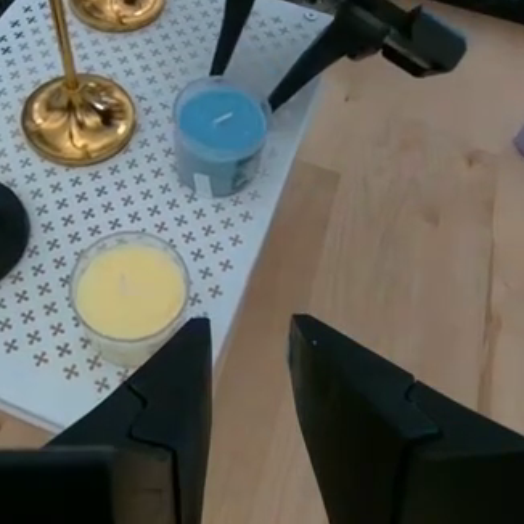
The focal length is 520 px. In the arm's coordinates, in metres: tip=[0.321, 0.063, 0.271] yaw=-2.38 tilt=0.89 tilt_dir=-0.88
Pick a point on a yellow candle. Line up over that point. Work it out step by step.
Yellow candle: pixel (129, 290)
Spot straight below the gripper: (178, 482)
Gap right in the picture: about -0.030 m
Gap up in the picture: about 0.055 m
Picture right, in the arm's axes = (cos(yaw), sin(yaw)) = (cos(-2.38), sin(-2.38)) = (-0.724, -0.690)
Picture up, in the arm's axes = (-sin(yaw), cos(yaw)) = (0.690, -0.724)
Move = gap right * picture right + gap up * picture up = -0.030 * (-0.724, -0.690) + 0.055 * (0.690, -0.724) = (0.060, -0.019) m
New position = tip + move = (0.321, 0.063) + (0.060, -0.019) = (0.381, 0.044) m
Distance to move = sqrt(0.060^2 + (-0.019)^2) = 0.063 m
Lined up to begin with (within 0.02 m)? 0.063 >= 0.02, so no
